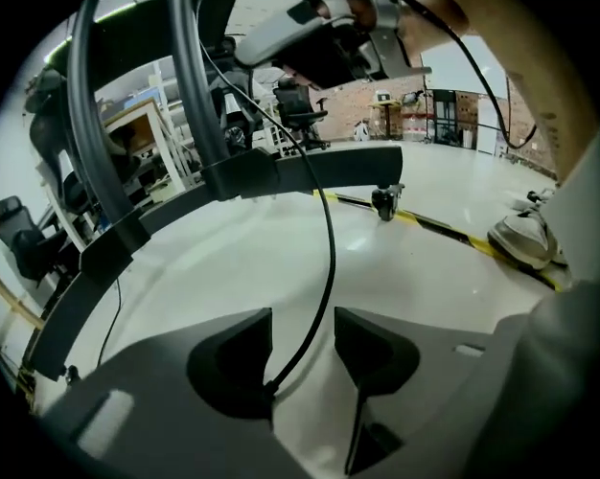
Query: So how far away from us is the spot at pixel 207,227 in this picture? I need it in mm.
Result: 414 mm
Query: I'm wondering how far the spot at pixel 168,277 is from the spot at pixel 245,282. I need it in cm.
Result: 22.4 cm
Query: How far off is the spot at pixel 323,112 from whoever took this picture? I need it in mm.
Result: 1365 mm
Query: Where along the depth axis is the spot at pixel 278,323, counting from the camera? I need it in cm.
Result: 14.6 cm
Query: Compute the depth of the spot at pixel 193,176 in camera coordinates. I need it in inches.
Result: 58.8 in
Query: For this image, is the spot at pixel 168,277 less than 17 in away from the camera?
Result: yes
